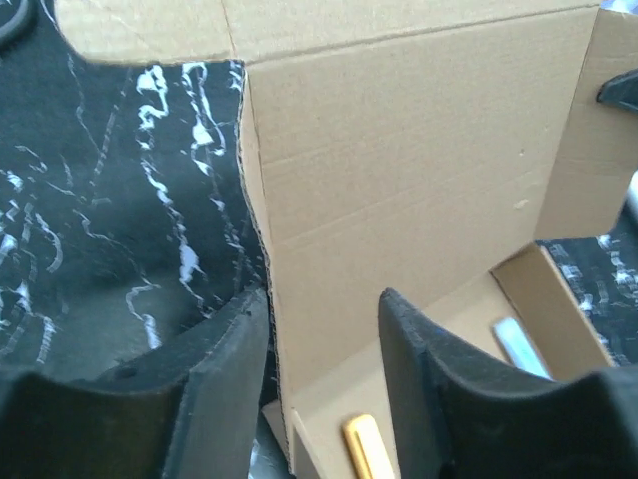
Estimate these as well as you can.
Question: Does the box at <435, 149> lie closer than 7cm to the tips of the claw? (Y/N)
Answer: N

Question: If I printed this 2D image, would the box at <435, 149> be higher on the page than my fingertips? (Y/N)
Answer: Y

